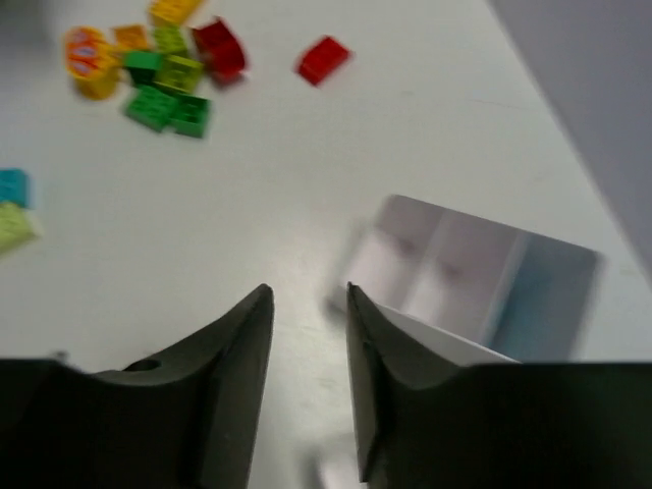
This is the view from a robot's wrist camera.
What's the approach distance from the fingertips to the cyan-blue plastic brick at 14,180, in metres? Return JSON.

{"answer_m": 0.180}

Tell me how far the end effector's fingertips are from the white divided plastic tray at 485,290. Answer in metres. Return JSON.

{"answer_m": 0.183}

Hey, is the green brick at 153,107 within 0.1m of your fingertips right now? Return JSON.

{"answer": false}

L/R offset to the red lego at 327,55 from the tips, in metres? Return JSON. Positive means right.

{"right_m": 0.005}

